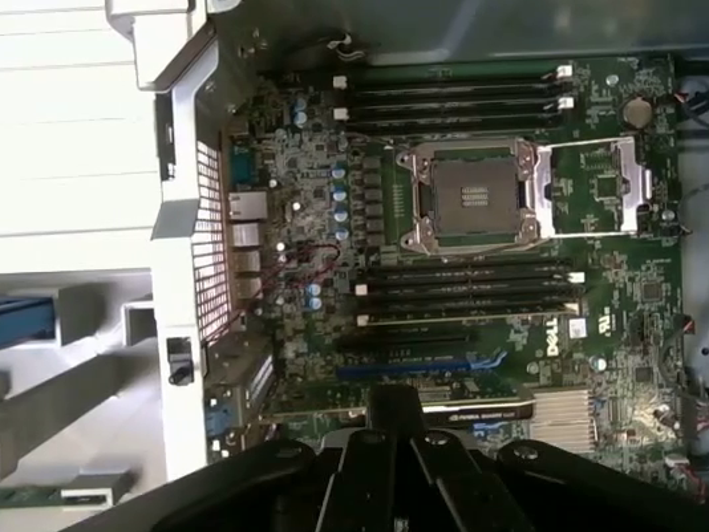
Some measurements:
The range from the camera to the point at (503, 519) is 0.082 metres.
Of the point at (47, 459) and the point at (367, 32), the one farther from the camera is the point at (47, 459).
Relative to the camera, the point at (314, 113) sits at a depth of 0.350 metres.
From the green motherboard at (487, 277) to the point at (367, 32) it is 0.174 metres.
